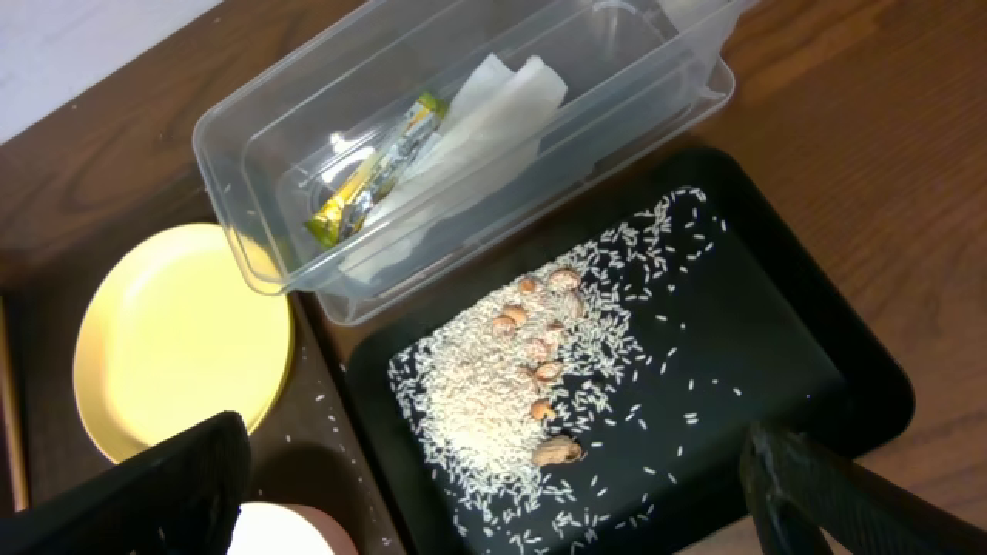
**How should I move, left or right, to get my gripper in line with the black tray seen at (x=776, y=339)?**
The answer is right.

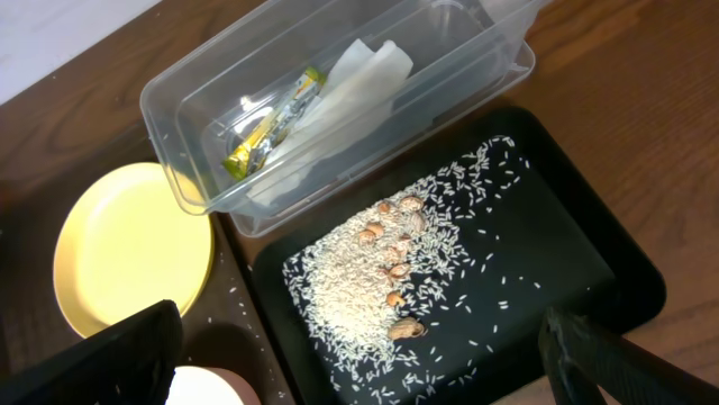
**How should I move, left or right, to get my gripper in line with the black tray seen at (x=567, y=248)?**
The answer is right.

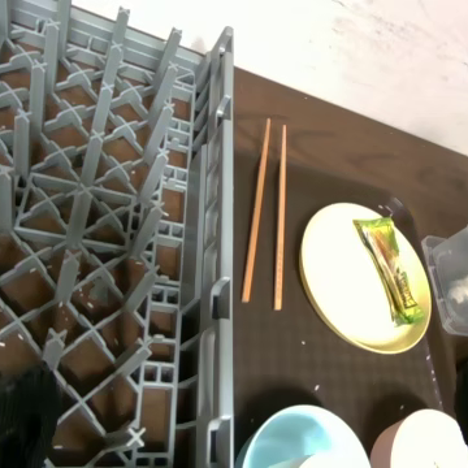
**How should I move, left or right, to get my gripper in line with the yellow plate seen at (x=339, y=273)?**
The answer is right.

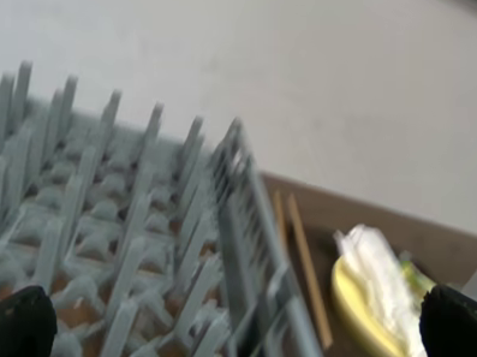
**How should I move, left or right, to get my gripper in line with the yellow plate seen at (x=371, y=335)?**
The answer is right.

